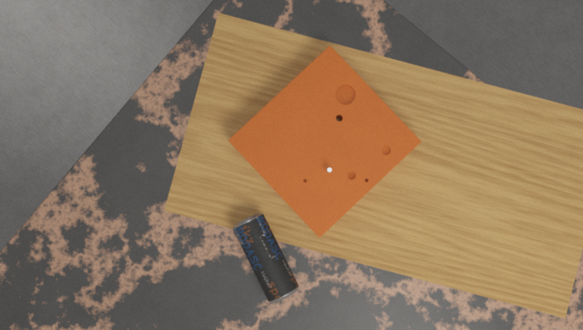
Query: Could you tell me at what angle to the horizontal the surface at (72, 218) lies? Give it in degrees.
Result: About 0 deg
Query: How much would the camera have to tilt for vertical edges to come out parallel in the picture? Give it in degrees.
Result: About 88 deg
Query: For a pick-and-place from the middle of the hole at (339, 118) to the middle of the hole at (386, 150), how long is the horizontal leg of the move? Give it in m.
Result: About 0.087 metres
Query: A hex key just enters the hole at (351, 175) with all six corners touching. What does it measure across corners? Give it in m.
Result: About 0.013 metres
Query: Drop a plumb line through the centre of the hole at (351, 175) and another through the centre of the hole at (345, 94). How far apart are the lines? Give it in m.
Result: About 0.125 metres
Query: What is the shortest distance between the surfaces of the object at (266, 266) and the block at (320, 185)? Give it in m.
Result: About 0.039 metres
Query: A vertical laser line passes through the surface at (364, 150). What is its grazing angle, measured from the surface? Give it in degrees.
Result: About 90 deg
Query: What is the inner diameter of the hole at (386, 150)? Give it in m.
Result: About 0.014 metres
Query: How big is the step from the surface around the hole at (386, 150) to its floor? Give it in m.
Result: About 0.006 metres
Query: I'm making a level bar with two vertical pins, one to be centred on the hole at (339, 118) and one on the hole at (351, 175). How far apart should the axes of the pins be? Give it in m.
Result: About 0.090 metres
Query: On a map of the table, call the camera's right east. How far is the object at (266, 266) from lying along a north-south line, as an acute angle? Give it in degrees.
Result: About 27 deg
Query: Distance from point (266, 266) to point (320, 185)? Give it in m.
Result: About 0.147 metres
